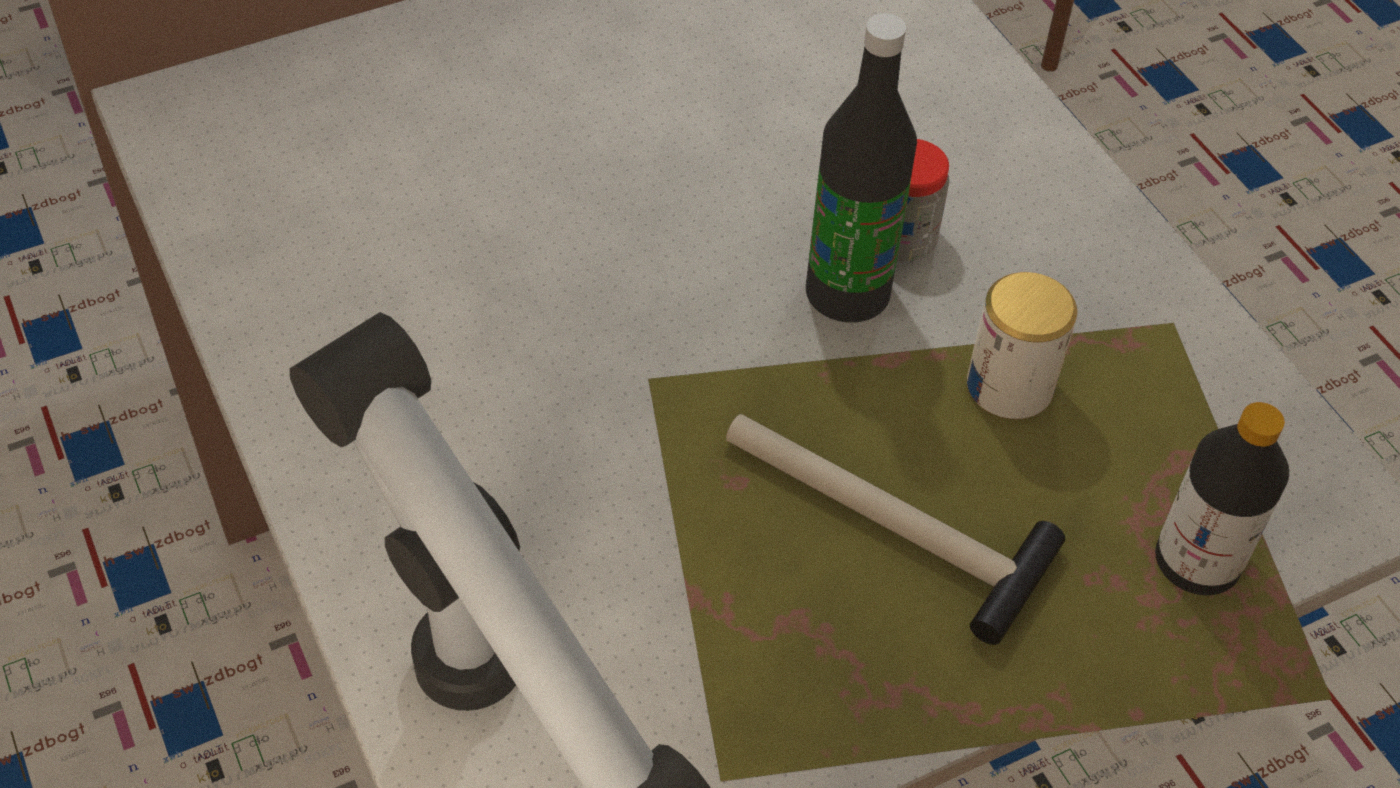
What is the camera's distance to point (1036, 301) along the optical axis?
56.13 inches

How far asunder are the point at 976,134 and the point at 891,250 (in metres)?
0.264

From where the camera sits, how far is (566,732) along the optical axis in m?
1.098

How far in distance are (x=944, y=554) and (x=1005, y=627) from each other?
0.079 meters

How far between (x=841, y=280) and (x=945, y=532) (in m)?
0.249

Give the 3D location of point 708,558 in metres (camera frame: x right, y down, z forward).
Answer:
(0.007, 0.130, 1.397)

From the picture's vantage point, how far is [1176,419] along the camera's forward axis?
4.907ft

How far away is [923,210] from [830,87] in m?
0.250

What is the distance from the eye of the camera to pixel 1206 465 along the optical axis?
4.262 ft

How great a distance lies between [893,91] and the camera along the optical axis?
1.374 meters

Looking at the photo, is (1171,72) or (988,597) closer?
(988,597)

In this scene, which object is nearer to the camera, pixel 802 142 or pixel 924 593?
pixel 924 593

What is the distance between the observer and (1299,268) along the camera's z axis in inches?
105.75

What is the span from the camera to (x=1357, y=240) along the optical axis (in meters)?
2.725

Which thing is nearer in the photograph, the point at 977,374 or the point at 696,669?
the point at 696,669

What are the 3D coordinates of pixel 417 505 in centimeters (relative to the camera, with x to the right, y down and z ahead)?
(-17.9, 7.1, 112.4)

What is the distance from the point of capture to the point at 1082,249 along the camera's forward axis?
1613mm
